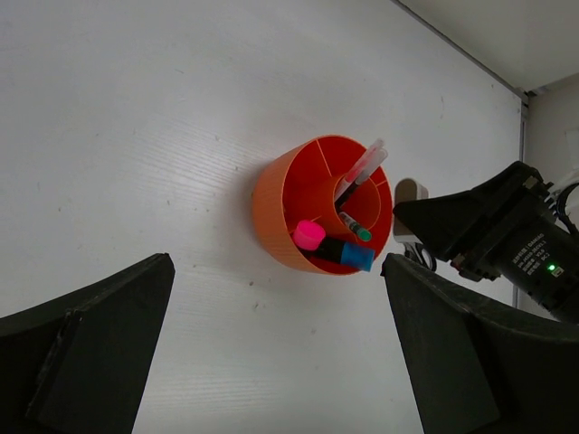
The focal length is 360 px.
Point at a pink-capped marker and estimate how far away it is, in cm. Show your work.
Pixel: (308, 235)
Endpoints: (295, 228), (320, 242)
Span in pixels = sqrt((320 - 295)^2 + (242 - 228)^2) = 29 px
True span ≈ 2.5 cm
Depth = focal length * true span / span in pixels = 360 * 2.5 / 29 = 31.0 cm
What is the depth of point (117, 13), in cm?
35.8
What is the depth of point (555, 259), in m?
0.25
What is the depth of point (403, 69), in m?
0.58
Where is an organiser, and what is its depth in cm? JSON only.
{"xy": [294, 190], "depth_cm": 39.2}
